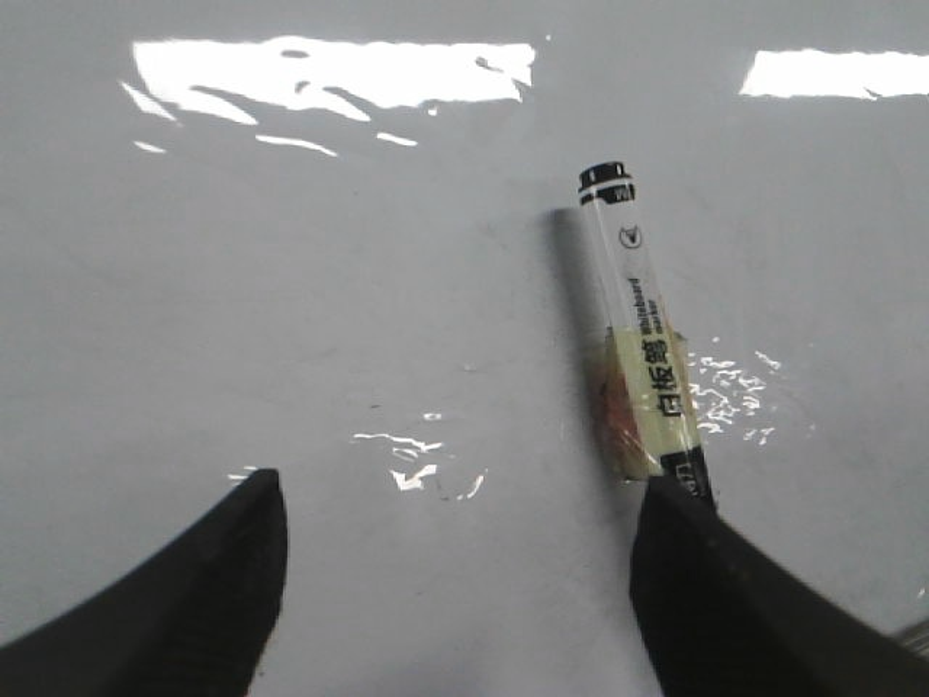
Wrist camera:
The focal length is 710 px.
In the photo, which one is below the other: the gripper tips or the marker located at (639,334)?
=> The gripper tips appear below the marker located at (639,334) in the photo.
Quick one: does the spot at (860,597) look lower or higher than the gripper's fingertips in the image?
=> The spot at (860,597) is lower in the image.
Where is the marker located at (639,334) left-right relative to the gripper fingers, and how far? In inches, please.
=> Roughly 2.0 inches to the right for the marker located at (639,334).
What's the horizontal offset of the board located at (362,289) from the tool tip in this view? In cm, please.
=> Roughly 2.7 centimetres to the left for the board located at (362,289).
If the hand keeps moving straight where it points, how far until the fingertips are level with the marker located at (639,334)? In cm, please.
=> Looks like 8.5 centimetres.
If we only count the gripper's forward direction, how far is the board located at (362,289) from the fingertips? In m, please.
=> Looks like 0.093 metres.
